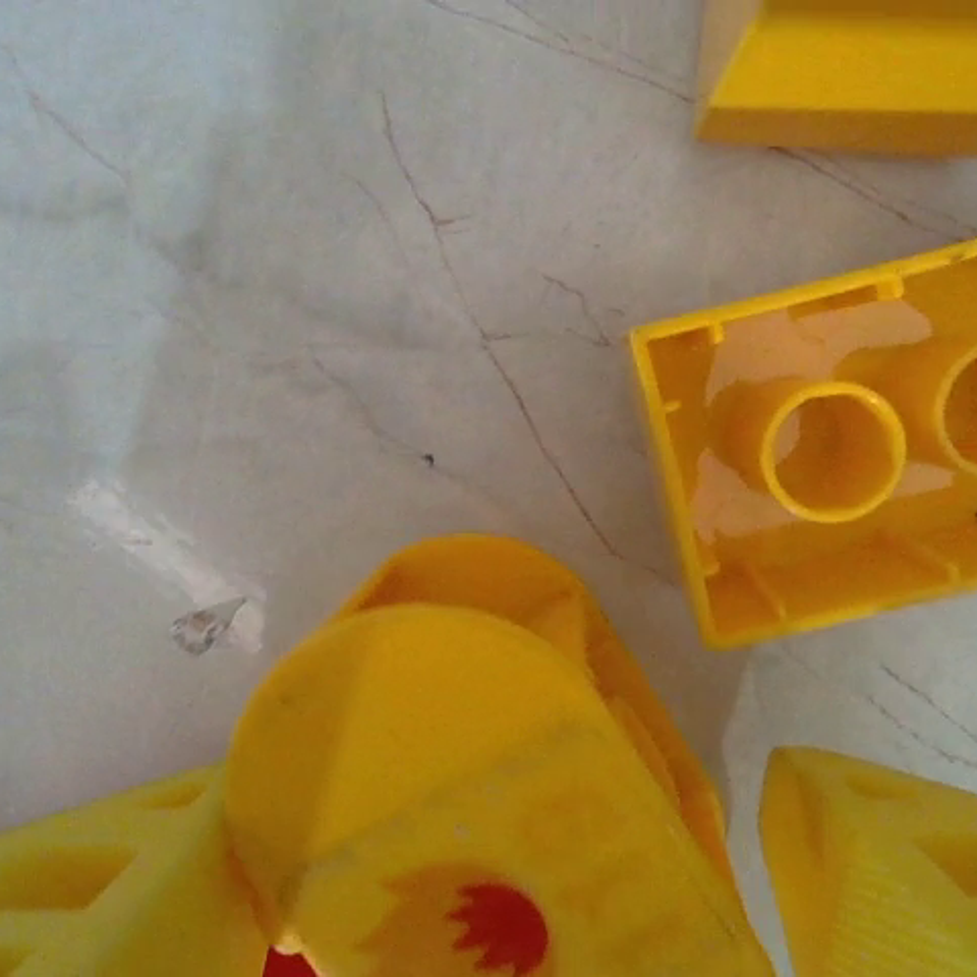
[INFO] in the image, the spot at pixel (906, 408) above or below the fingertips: above
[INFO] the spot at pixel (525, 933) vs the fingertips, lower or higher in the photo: lower
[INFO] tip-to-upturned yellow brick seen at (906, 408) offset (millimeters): 37 to the right, then 46 up, then 5 forward
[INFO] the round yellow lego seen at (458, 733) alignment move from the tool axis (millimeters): 6 to the left, then 23 up
